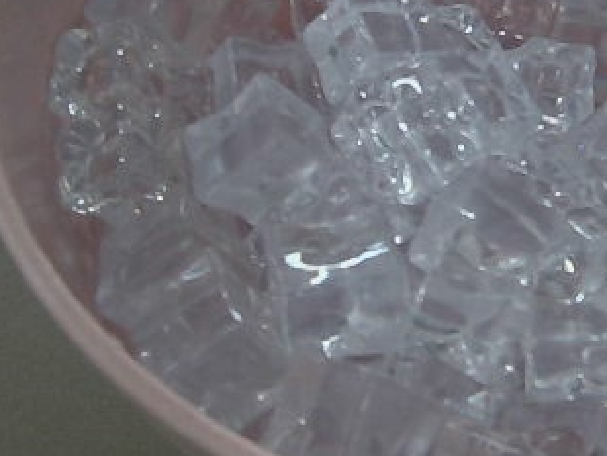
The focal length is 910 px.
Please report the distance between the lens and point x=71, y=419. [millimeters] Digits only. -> 222
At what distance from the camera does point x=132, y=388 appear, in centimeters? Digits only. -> 12.2
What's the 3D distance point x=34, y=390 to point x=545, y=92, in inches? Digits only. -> 5.5
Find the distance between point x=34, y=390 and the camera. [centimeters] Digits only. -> 22.6
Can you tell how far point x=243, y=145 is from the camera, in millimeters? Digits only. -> 191
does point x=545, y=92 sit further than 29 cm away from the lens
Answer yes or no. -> no
